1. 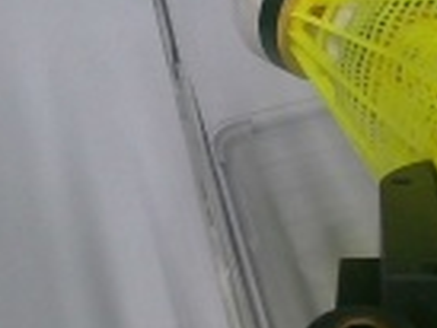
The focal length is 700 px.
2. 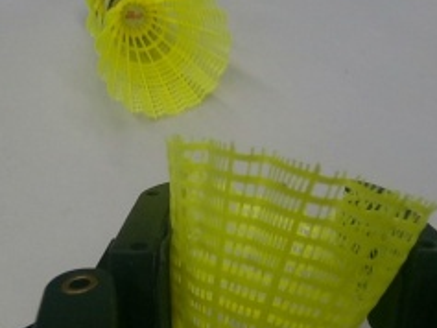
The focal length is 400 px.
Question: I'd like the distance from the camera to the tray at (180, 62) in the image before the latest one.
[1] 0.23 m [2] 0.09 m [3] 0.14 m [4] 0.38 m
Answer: 1

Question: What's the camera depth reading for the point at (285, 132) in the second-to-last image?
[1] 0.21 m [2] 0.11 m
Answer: 1

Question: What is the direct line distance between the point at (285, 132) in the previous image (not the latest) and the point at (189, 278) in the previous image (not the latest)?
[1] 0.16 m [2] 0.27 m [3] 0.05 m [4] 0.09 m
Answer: 3

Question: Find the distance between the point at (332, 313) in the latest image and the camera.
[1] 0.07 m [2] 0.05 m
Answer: 1

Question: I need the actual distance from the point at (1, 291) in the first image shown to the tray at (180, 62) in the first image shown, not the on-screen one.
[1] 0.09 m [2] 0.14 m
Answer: 1

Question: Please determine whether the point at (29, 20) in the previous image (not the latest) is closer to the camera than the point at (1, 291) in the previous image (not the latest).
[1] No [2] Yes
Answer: 1

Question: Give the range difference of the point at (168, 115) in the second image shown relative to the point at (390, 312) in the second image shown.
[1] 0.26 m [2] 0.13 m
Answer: 2

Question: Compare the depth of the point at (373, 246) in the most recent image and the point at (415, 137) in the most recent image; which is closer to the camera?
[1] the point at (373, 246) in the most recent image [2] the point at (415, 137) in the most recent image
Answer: 1

